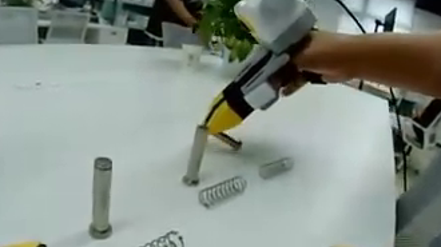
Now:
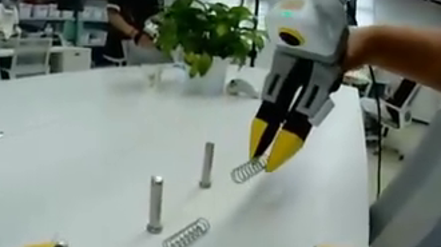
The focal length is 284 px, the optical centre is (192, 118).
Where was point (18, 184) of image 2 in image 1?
[52, 129]
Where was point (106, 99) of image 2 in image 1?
[143, 71]
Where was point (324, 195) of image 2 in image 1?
[353, 181]
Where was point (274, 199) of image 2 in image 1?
[306, 176]
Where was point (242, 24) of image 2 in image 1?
hidden
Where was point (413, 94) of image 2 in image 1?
out of view
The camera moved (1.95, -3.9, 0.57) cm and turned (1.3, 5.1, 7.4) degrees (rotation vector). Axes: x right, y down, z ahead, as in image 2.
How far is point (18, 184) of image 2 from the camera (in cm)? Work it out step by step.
Match in image 1: (52, 129)
Lens distortion: too large to triangulate
Estimated depth: about 30.2 cm
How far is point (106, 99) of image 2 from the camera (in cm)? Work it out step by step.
Match in image 1: (143, 71)
Lens distortion: small
With the camera's turn undone = (143, 71) rotated by (-1.3, -5.1, -7.4) degrees = (111, 85)
Shift in y = 85 - 99 = -14 px
Pixels from centre = 85 - 118 = -33 px
Depth = (focal length * move down - pixels from centre * move ahead) / shift = (284 * (-3.9) - (-33) * 0.57) / (-14) = (-1107.6 - (-18.81)) / (-14) = -1088.79 / (-14) = 77.8 cm
